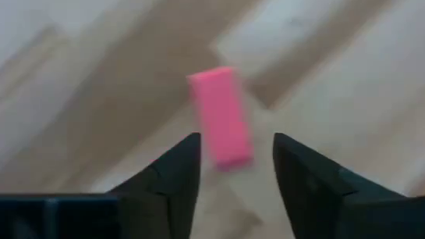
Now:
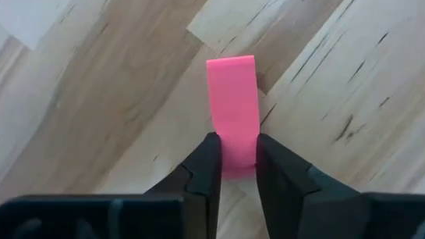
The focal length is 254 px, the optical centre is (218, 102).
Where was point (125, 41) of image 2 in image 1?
[156, 49]
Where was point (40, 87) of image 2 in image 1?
[69, 76]
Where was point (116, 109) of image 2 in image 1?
[136, 106]
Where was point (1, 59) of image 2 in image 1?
[37, 44]
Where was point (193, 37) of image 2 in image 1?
[214, 55]
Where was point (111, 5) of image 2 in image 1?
[149, 15]
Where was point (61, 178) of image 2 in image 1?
[74, 161]
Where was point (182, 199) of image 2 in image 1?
on the gripper
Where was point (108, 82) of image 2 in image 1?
[133, 81]
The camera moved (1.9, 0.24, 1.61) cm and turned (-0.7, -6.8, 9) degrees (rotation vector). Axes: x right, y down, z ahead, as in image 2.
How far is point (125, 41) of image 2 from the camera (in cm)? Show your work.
In image 1: (156, 49)
Lens distortion: small
Without the rotation = (156, 49) rotated by (0.7, 6.8, -9) degrees = (179, 55)
Parallax in x = 179 - 125 = 54 px
Pixels from centre = 179 - 218 = -39 px
Depth = (focal length · move right - pixels from centre · move ahead) / parallax = (254 · 1.9 - (-39) · 1.61) / 54 = (482.6 - (-62.79)) / 54 = 545.39 / 54 = 10.1 cm
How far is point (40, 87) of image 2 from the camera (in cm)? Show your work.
In image 1: (69, 76)
Lens distortion: small
Without the rotation = (69, 76) rotated by (0.7, 6.8, -9) degrees = (105, 94)
Parallax in x = 105 - 40 = 65 px
Pixels from centre = 105 - 218 = -113 px
Depth = (focal length · move right - pixels from centre · move ahead) / parallax = (254 · 1.9 - (-113) · 1.61) / 65 = (482.6 - (-181.93)) / 65 = 664.53 / 65 = 10.2 cm
